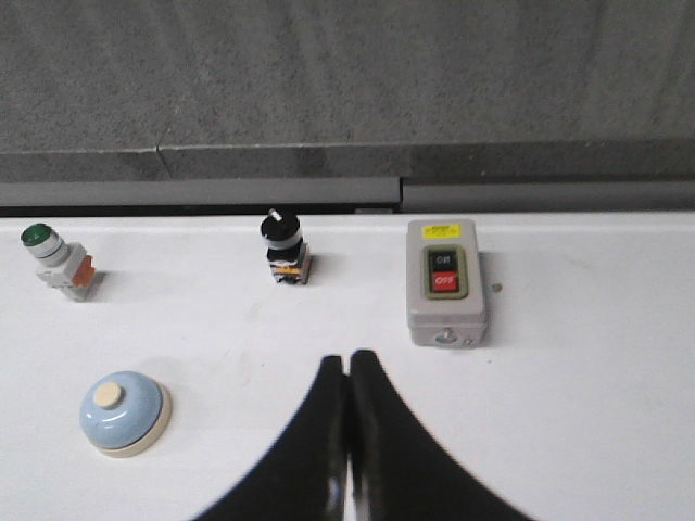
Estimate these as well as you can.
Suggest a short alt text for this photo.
Switches and buttons on a white table
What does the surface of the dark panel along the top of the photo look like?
Dark grey with faint speckles
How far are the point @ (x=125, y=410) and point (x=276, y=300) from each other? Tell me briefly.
roughly 14.4 cm
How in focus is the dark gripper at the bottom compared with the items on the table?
The gripper is blurrier
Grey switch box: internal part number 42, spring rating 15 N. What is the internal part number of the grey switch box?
The internal part number of the grey switch box is 42.
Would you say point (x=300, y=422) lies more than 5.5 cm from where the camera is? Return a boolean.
true
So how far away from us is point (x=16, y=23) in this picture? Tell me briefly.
Depth: 71.6 cm.
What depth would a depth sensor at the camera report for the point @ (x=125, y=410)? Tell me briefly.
The depth is 38.2 cm.
